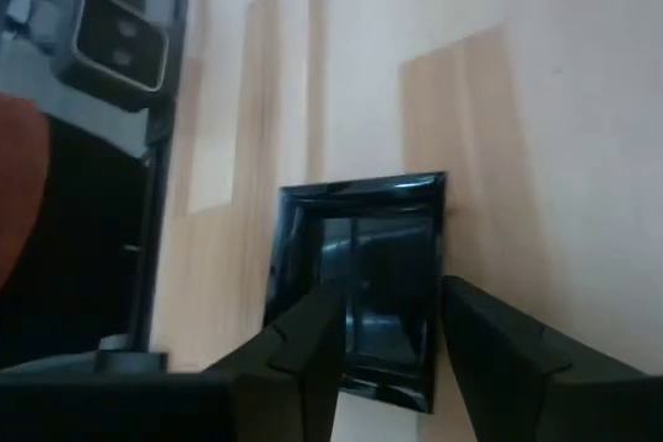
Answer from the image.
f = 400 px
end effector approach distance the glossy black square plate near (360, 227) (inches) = 1.0
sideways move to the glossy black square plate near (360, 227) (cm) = left: 1.1
